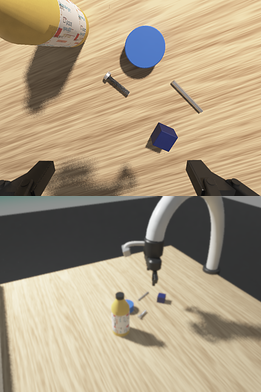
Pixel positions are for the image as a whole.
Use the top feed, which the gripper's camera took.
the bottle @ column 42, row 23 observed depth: 12.7 cm.
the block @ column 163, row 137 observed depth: 25.8 cm.
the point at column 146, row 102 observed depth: 27.4 cm.
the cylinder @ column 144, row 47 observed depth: 21.7 cm.
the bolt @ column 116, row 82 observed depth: 25.4 cm.
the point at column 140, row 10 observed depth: 23.0 cm.
